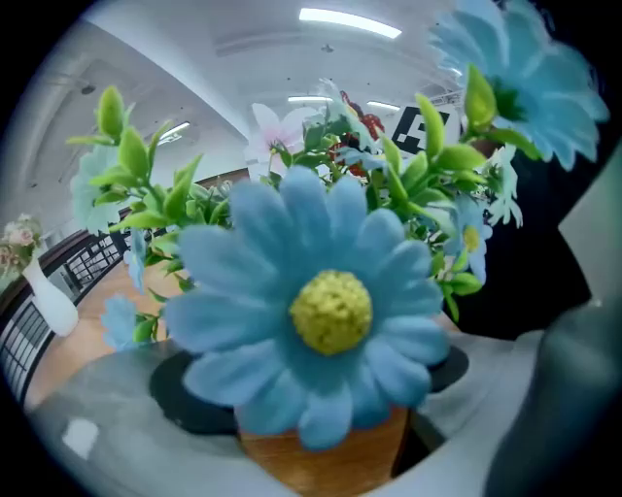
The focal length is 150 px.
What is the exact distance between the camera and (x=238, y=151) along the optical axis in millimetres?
3728

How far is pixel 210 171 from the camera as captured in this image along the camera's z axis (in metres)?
3.668

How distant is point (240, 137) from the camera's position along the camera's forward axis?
2836mm
